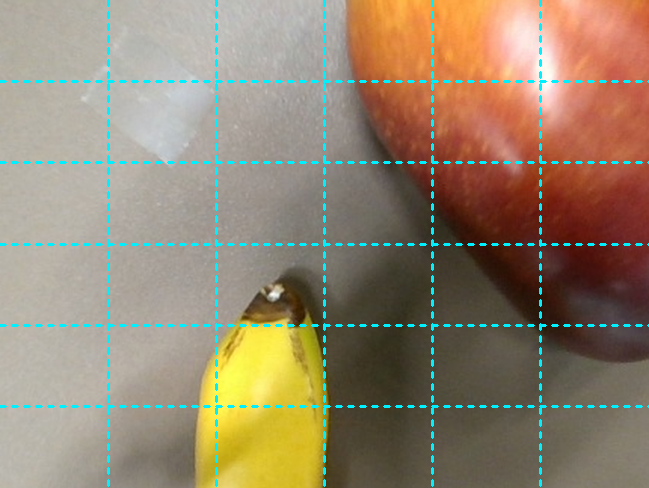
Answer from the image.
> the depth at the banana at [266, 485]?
14.4 cm from the camera.
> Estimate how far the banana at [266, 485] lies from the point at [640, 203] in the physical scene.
10.6 cm or so.
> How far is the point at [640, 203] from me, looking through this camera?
Its depth is about 11.3 cm.
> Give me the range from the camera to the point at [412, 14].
It's 12.0 cm away.
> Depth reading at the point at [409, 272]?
About 16.9 cm from the camera.
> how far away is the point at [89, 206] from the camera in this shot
Somewhere near 16.5 cm.
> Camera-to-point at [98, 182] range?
Looks like 16.4 cm.
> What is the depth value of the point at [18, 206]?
Roughly 16.5 cm.
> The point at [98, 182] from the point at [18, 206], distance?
I get 2.5 cm.
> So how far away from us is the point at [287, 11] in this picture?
I'd say 15.8 cm.
